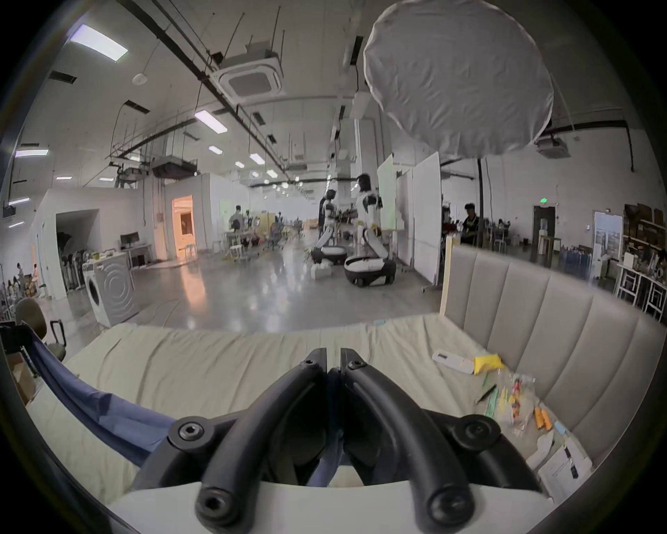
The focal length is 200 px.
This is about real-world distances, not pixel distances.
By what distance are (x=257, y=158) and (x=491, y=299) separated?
26.247 ft

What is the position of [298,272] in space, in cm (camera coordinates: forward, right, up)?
(371.9, -67.4, -9.2)

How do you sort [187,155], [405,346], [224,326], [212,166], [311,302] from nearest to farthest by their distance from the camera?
1. [405,346]
2. [224,326]
3. [311,302]
4. [187,155]
5. [212,166]

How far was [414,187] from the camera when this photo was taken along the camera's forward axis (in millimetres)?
2868

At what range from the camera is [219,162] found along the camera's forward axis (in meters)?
6.189

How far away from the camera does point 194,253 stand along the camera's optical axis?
586.5 centimetres

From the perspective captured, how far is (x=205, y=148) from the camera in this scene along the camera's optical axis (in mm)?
5800

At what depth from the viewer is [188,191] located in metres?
5.560

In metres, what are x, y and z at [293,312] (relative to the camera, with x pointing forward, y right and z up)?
(2.114, -0.452, -0.503)

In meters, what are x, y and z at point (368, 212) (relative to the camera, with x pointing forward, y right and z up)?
(2.475, 0.453, 0.705)

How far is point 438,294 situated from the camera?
2258 millimetres

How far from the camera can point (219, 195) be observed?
6.130m

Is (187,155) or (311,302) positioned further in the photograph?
(187,155)

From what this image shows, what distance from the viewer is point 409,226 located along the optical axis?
3.287 m

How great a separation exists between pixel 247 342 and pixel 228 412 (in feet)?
1.191

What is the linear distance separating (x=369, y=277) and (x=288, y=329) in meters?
1.303

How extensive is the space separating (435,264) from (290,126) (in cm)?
732.5

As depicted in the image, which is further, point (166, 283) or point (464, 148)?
point (166, 283)

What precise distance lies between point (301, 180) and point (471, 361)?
7502 mm

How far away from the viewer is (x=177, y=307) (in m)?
2.154

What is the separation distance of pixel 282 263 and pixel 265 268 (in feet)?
1.563

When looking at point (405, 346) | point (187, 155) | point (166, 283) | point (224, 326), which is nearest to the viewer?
point (405, 346)

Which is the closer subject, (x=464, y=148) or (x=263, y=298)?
(x=464, y=148)
